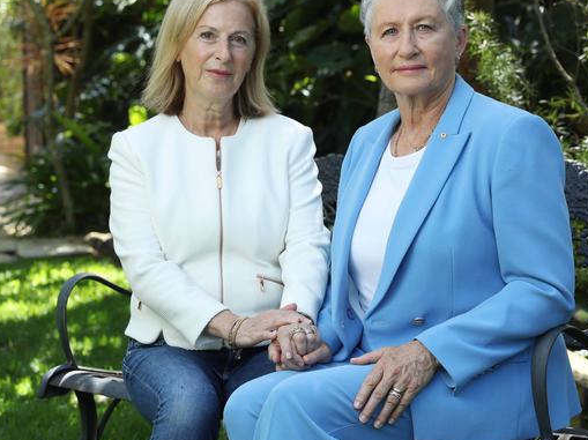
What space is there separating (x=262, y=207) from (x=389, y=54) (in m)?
0.73

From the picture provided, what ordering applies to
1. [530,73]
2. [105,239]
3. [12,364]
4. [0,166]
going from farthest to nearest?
[0,166] > [105,239] > [530,73] > [12,364]

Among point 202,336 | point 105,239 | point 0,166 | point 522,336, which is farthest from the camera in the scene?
point 0,166

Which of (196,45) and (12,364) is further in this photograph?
(12,364)

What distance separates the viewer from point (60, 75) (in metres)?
13.2

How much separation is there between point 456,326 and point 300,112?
543 cm

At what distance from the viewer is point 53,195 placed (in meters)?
10.4

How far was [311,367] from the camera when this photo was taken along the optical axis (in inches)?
112

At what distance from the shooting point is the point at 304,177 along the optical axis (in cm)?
336

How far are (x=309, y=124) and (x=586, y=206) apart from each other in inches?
187

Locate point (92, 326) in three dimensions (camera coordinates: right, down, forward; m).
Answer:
(-1.12, 0.59, 6.22)

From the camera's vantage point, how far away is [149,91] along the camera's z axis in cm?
342

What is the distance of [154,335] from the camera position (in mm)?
3199

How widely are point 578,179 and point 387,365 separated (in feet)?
3.42

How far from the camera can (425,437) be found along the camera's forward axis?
2499 mm

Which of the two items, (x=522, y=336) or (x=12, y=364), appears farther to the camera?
(x=12, y=364)

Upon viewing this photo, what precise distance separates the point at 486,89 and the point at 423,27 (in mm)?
1851

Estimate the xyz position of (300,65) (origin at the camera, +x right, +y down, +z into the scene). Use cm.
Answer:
(5, -103, 744)

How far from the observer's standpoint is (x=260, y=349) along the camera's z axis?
3167 millimetres

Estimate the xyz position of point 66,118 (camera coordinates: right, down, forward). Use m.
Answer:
(-2.18, -0.98, 10.74)

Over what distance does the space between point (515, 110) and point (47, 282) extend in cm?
550

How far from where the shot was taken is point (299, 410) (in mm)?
2447

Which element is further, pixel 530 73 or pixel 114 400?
pixel 530 73
